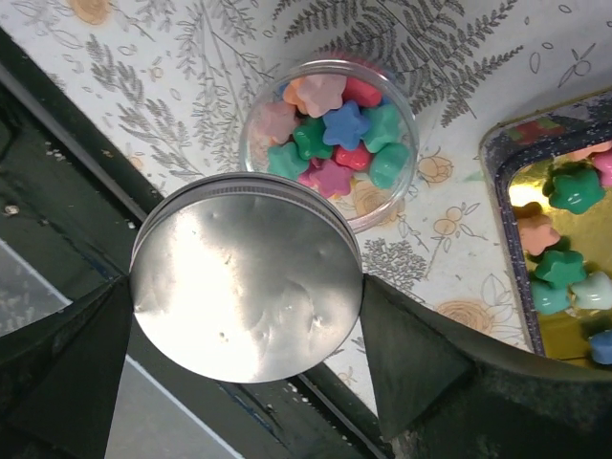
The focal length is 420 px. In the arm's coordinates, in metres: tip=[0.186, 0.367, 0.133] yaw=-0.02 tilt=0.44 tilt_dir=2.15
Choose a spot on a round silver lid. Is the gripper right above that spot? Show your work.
Round silver lid: at (247, 276)
Spot straight below the gripper: (245, 285)
Offset right in the picture ≈ 0.004 m
Offset up in the picture ≈ 0.011 m
Picture right, in the arm's axes = (cos(yaw), sin(yaw)) = (cos(-0.02), sin(-0.02)) = (1.000, -0.020)
Picture up, in the arm's axes = (-sin(yaw), cos(yaw)) = (0.020, 1.000)
Move = offset right × picture right + offset up × picture up = 0.004 × (1.000, -0.020) + 0.011 × (0.020, 1.000) = (0.004, 0.011) m
New position = tip + move = (0.186, 0.367) + (0.004, 0.011) = (0.190, 0.378) m
Length of the move = √(0.004² + 0.011²) = 0.012 m
Lined up (within 0.02 m)? 0.012 < 0.02, so yes
